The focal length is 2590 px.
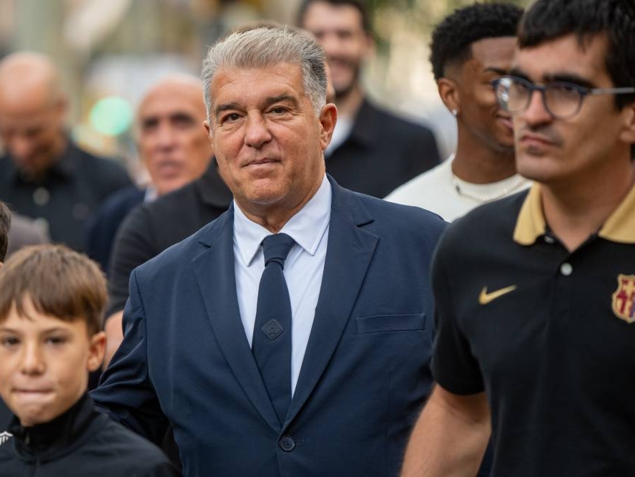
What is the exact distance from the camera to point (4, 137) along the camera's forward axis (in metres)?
17.9

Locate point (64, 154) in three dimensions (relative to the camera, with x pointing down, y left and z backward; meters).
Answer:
(-0.58, 1.74, -17.76)

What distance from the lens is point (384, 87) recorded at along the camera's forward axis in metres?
50.3

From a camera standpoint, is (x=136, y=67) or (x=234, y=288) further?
(x=136, y=67)

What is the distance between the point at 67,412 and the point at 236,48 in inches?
69.3

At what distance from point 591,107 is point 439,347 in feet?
3.59

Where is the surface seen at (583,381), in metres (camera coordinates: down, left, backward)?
(0.36, -0.67, -6.48)

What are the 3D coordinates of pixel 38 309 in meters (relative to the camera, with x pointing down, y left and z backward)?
(0.20, 0.79, -7.37)

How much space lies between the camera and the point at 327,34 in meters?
16.7

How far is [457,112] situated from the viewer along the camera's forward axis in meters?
11.5

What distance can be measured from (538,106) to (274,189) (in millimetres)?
2033

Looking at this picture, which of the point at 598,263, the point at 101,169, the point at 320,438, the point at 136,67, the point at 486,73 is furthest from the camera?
the point at 136,67

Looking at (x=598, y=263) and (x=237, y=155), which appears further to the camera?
(x=237, y=155)

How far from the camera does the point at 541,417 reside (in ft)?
21.8

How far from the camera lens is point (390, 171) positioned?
14589 millimetres

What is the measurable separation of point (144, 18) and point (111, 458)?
2847 inches

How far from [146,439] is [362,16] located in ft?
29.9

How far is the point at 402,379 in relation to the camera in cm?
813

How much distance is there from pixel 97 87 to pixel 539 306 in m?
54.3

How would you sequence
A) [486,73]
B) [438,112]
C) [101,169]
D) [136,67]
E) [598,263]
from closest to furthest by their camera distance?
[598,263] < [486,73] < [101,169] < [438,112] < [136,67]

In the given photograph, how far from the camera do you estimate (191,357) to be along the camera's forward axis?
8.35m

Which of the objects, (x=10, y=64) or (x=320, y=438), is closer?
(x=320, y=438)

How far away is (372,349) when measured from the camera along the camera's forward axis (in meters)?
8.18
